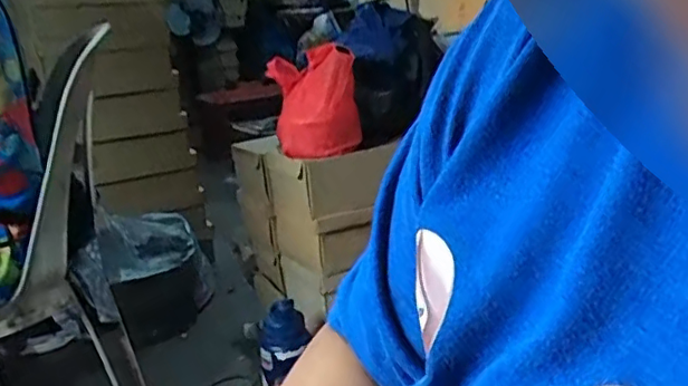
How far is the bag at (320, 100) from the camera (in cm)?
115.9
